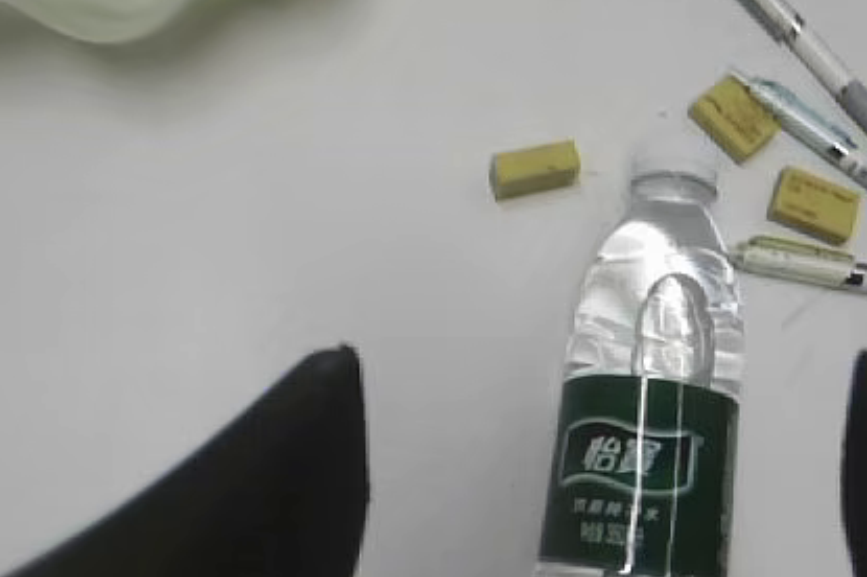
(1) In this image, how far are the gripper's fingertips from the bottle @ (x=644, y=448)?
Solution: Roughly 19.7 centimetres.
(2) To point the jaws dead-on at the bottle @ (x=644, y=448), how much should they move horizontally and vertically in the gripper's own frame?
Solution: 1.5 centimetres to the right, then 11.9 centimetres down.
